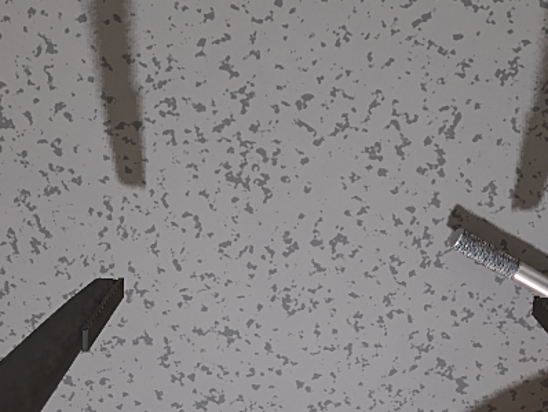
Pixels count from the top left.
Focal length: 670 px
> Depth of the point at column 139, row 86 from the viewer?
6.7 in.
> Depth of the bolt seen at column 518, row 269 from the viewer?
6.7 in.
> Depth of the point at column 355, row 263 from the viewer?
7.2 in.
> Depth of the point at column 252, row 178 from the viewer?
6.9 in.
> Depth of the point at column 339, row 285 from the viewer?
7.3 in.
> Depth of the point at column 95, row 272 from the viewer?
7.4 in.
